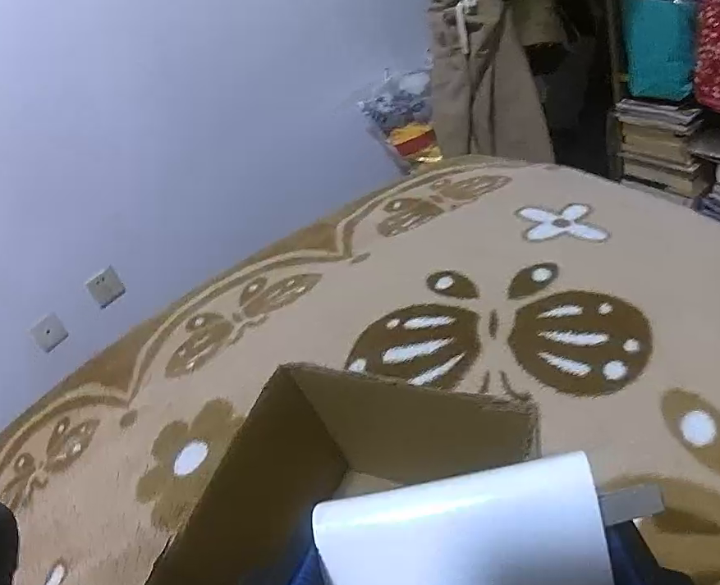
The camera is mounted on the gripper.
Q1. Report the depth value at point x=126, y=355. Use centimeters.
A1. 58.2 centimeters.

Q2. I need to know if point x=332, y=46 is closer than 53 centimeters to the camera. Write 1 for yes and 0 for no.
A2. 0

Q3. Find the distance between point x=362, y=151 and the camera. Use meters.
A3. 1.456 meters.

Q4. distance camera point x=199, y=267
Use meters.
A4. Depth: 1.374 meters.

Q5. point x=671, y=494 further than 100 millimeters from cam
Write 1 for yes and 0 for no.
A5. 1

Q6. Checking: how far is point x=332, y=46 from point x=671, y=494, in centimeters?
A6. approx 136.2 centimeters

